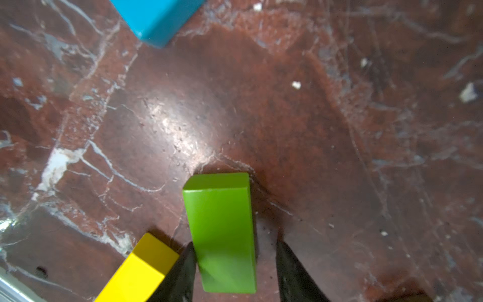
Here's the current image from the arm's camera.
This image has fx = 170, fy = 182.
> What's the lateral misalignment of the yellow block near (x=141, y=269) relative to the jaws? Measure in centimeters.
Left: 5.3 cm.
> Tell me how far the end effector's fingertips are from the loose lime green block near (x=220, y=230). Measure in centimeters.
2.5 cm.
